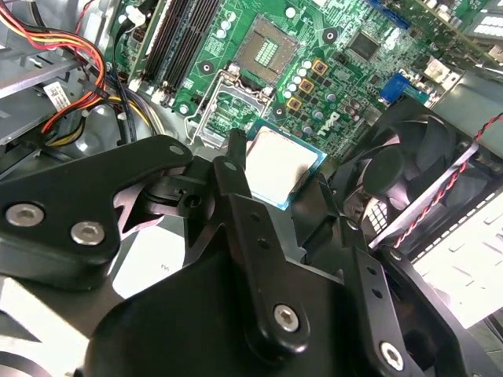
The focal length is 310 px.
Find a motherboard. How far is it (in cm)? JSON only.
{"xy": [308, 66], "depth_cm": 25.9}
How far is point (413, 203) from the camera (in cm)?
16.5
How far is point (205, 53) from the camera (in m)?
0.262
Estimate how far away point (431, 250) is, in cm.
16.6
